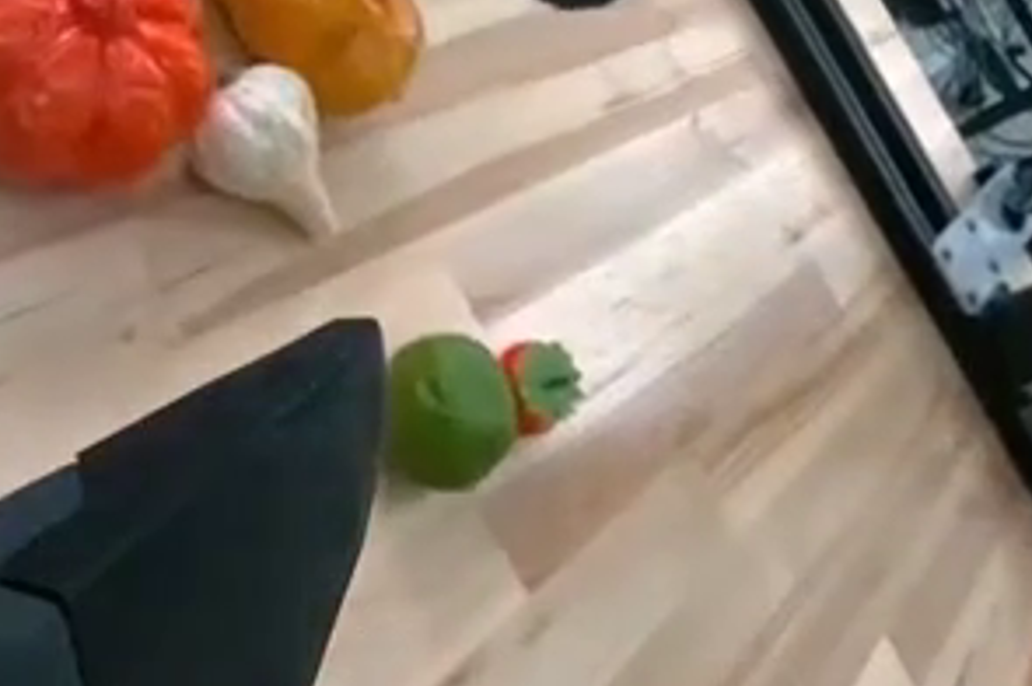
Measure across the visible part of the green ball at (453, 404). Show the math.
Real size ≈ 5.0 cm
Endpoints: (453, 334), (453, 488)
Size in pixels = 488 - 334 = 154 px
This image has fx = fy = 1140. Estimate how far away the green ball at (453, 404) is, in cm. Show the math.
Distance from the camera = focal length × real size / size in pixels = 1140 × 5.0 / 154 = 37.0 cm
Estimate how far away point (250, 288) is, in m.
0.379
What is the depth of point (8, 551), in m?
0.063
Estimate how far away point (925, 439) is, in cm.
64.3
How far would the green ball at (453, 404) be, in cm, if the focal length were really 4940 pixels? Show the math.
Distance from the camera = focal length × real size / size in pixels = 4940 × 5.0 / 154 = 160.4 cm
